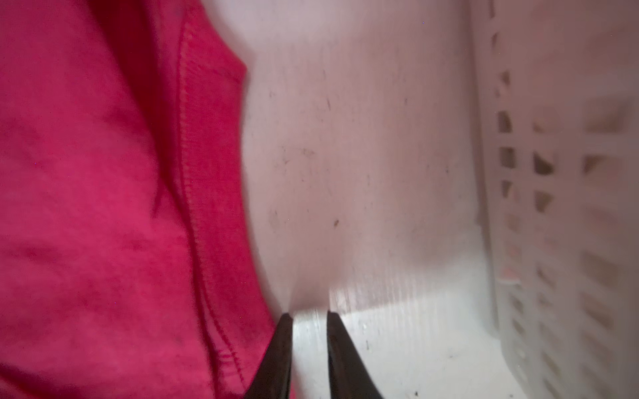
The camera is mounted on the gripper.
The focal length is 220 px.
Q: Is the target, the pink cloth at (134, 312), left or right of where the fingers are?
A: left
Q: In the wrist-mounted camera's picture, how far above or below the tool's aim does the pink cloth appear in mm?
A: up by 13
